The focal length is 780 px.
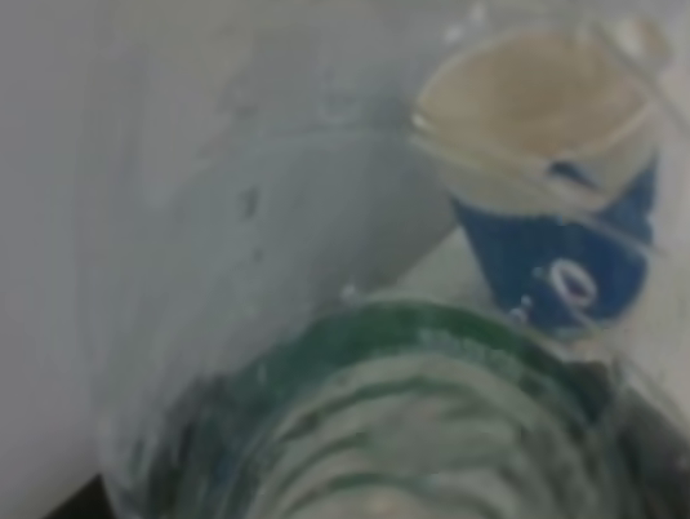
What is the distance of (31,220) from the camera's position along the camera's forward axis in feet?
0.95

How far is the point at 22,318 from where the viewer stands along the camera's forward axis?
29.4 centimetres

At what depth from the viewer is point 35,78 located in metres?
0.28

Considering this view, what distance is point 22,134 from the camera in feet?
0.91

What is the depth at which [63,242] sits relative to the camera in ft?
0.98

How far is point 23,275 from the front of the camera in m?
0.29

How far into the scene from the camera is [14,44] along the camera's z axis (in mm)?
269

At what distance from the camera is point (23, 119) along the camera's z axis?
278mm

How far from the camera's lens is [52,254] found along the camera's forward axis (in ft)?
0.97
